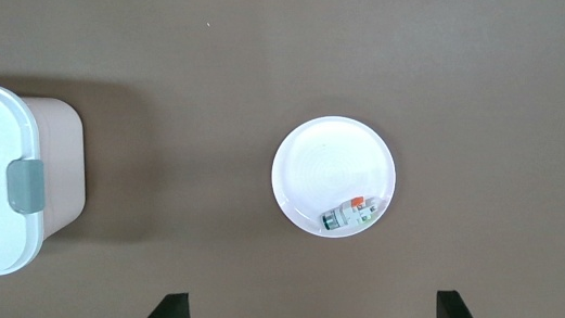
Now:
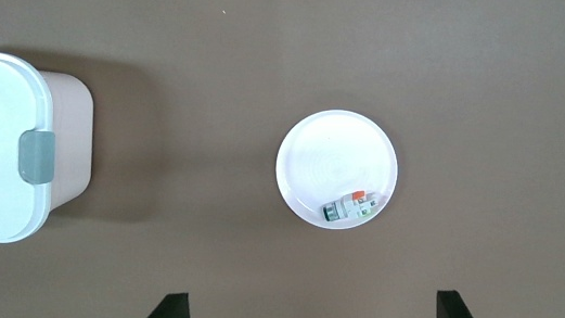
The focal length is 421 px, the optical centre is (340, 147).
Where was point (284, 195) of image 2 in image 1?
[282, 206]
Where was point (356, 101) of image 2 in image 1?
[349, 105]
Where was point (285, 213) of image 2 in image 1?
[284, 224]
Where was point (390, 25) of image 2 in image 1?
[378, 27]
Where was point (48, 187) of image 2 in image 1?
[40, 215]
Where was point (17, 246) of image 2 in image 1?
[14, 277]
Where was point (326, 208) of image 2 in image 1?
[326, 217]
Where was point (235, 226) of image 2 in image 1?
[235, 240]
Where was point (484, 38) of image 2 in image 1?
[474, 34]
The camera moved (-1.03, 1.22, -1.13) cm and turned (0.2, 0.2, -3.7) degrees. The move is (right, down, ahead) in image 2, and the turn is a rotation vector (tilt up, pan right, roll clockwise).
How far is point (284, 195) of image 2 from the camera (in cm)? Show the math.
Match in image 1: (282, 206)
Lens distortion: small
With the camera's turn undone = (282, 206) rotated by (-0.2, -0.2, 3.7) degrees = (277, 204)
Shift in y = 204 − 195 = 9 px, too small to triangulate
Estimated depth ≈ 64.6 cm
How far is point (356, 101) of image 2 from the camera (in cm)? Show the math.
Match in image 1: (349, 105)
Lens distortion: small
With the camera's turn undone = (349, 105) rotated by (-0.2, -0.2, 3.7) degrees = (350, 107)
Shift in x = 350 − 356 = -6 px, too small to triangulate
Estimated depth ≈ 64.2 cm
